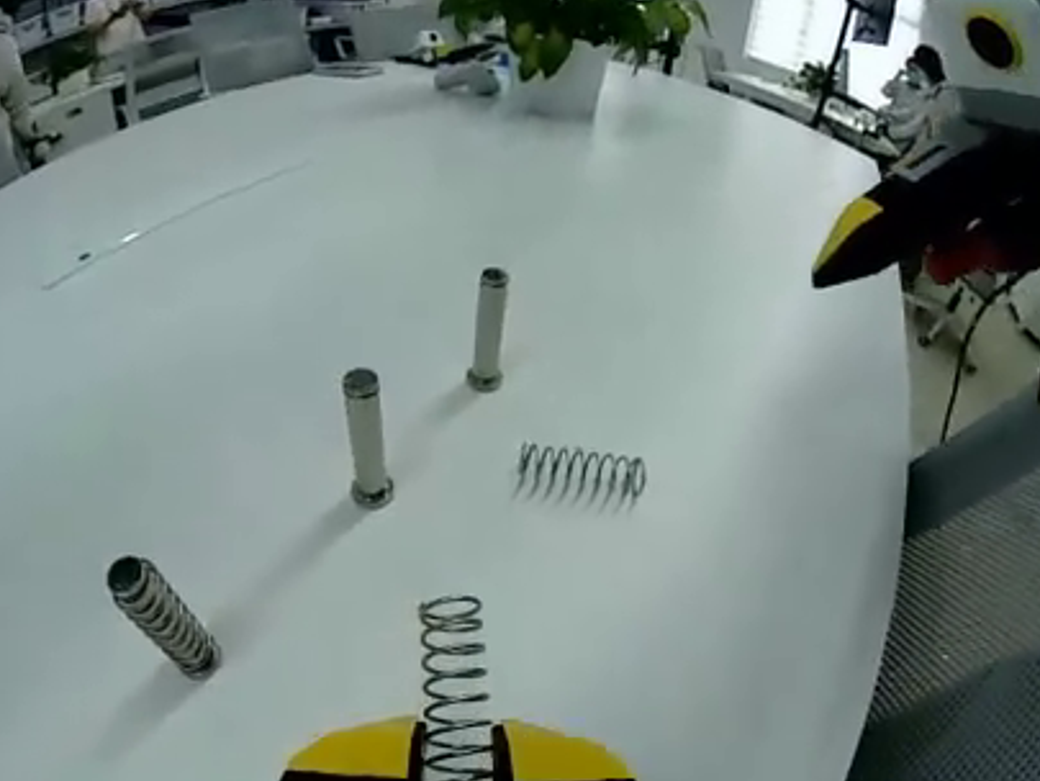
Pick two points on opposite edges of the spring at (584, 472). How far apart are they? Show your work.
Real size: about 5.5 cm
Edge pixels: (518, 466), (646, 478)
Size in pixels = sqrt((646 - 518)^2 + (478 - 466)^2) = 129 px
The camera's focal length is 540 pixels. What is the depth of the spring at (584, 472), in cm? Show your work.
Distance = focal length * real size / size in pixels = 540 * 5.5 / 129 = 23.0 cm
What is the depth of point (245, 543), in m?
0.194
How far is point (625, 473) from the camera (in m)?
0.226
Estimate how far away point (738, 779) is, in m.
0.144
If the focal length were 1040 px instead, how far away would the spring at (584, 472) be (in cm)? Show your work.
Distance = focal length * real size / size in pixels = 1040 * 5.5 / 129 = 44.3 cm
